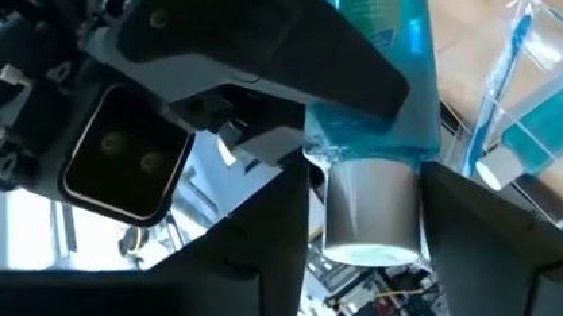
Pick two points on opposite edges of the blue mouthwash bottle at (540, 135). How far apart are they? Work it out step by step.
True size ~ 3.4 cm
Endpoints: (525, 114), (557, 157)
Apparent size = sqrt((557 - 525)**2 + (157 - 114)**2) = 54 px
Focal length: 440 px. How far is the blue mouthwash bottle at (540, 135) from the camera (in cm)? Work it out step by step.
Depth = focal length * true size / apparent size = 440 * 3.4 / 54 = 27.7 cm
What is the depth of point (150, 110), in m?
0.171
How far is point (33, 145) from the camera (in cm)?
15.0
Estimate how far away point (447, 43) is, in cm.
44.2
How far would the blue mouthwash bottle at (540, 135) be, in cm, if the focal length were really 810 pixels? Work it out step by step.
Depth = focal length * true size / apparent size = 810 * 3.4 / 54 = 51.0 cm
